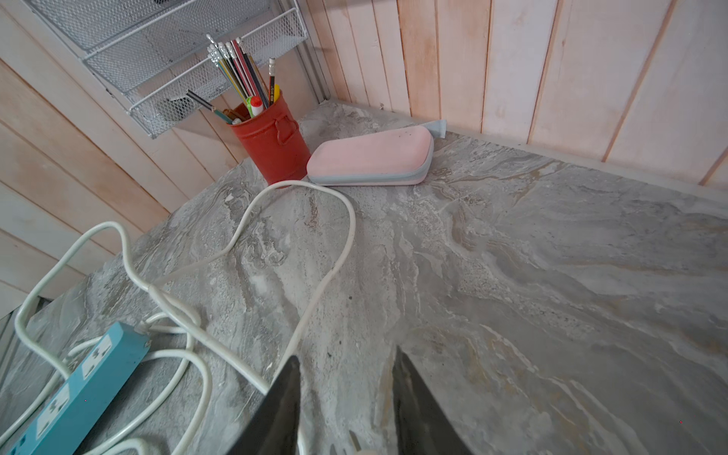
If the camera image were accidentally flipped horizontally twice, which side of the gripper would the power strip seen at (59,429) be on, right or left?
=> left
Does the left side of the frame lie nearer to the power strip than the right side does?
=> yes
